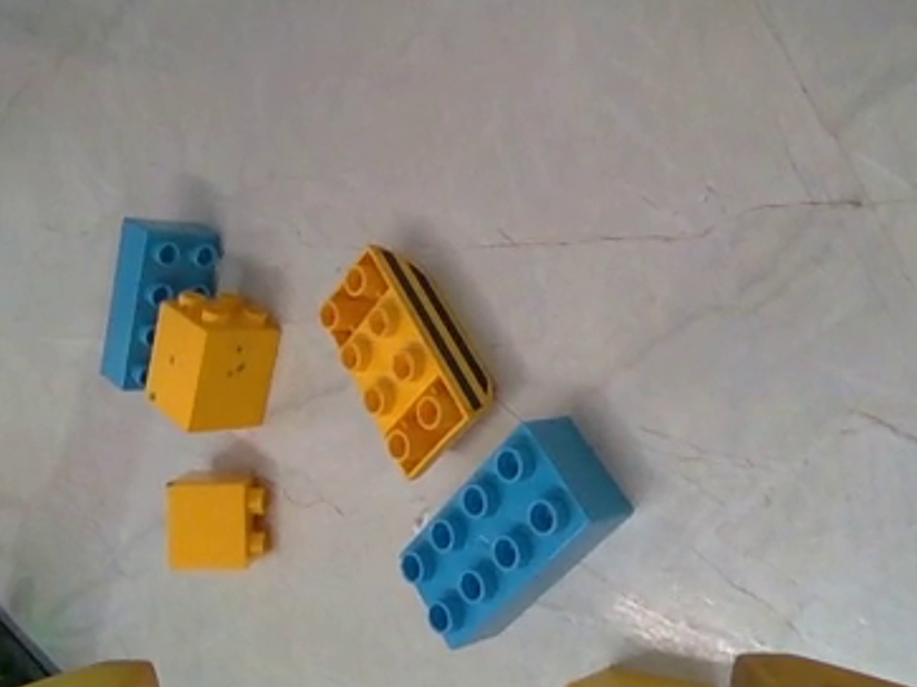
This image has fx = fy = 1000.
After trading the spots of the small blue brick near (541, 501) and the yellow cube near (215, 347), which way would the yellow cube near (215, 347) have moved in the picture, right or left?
right
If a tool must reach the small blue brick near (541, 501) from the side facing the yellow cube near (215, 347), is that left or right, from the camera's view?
left
